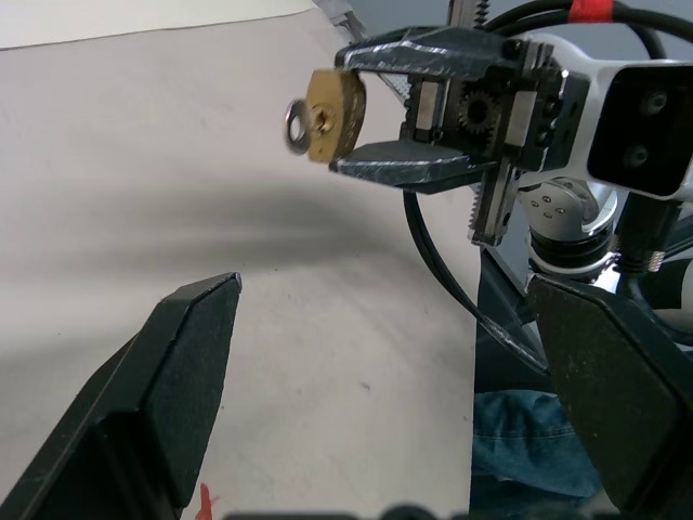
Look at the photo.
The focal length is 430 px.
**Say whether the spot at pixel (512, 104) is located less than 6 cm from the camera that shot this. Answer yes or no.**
no

